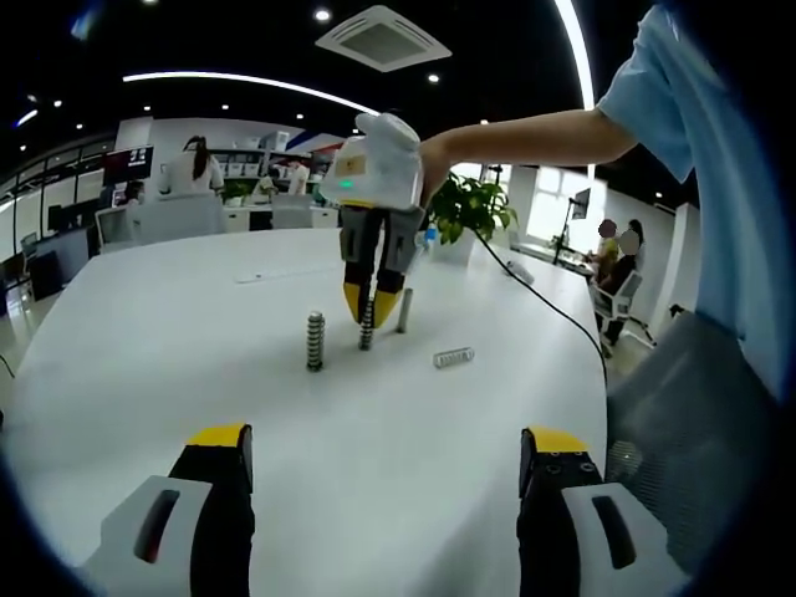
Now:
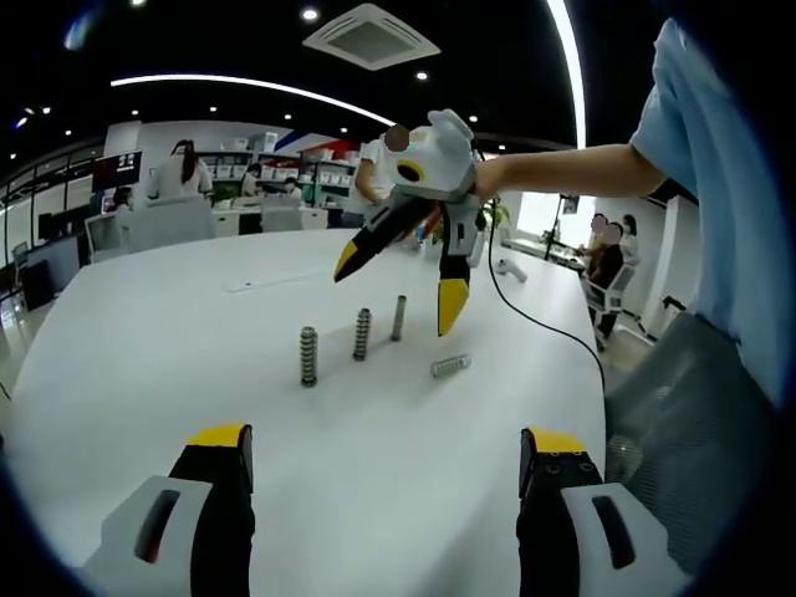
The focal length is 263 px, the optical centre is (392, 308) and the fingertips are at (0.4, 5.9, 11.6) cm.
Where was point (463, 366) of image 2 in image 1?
[467, 358]
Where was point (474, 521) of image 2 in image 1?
[474, 518]
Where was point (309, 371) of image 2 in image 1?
[315, 355]
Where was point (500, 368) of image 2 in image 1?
[503, 363]
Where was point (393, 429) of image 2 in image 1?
[394, 416]
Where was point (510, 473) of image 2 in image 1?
[510, 471]
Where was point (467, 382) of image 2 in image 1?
[469, 374]
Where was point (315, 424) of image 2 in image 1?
[318, 409]
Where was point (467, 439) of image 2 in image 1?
[466, 429]
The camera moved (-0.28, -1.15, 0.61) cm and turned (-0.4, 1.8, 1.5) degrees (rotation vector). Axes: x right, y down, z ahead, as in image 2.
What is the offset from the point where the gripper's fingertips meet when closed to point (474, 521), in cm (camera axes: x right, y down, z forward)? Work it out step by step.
Match in image 1: (474, 518)
Lens distortion: too large to triangulate
Depth by eye ≈ 12.4 cm
Right of the camera ≈ 5.4 cm
Down from the camera ≈ 14.0 cm
Offset = (right, down, depth) - fingertips = (5.4, 14.0, 12.4) - (0.4, 5.9, 11.6) = (5.0, 8.1, 0.8) cm
Would the fingertips close on that exact spot? no
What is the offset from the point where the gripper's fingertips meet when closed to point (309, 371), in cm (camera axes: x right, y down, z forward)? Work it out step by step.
Match in image 1: (315, 355)
Lens distortion: too large to triangulate
Depth by eye ≈ 22.6 cm
Right of the camera ≈ -7.5 cm
Down from the camera ≈ 5.7 cm
Offset = (right, down, depth) - fingertips = (-7.5, 5.7, 22.6) - (0.4, 5.9, 11.6) = (-7.9, -0.2, 11.0) cm
Would the fingertips close on that exact spot? no
